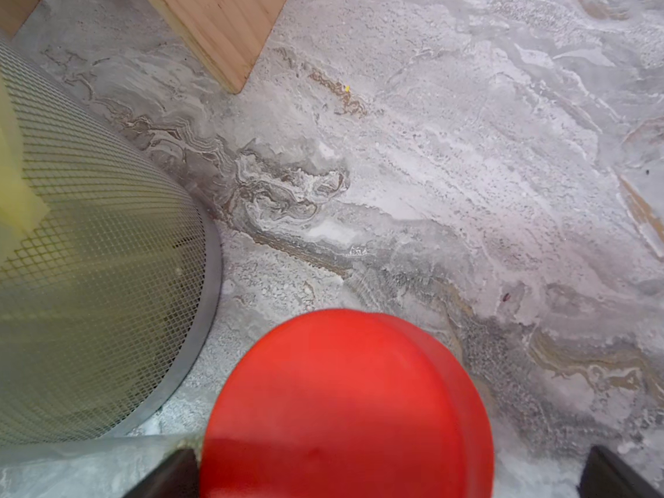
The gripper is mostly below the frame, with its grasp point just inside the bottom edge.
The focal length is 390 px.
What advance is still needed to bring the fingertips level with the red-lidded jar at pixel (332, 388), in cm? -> Around 0.6 cm forward.
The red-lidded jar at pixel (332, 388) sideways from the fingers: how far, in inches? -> Looks like 0.5 in left.
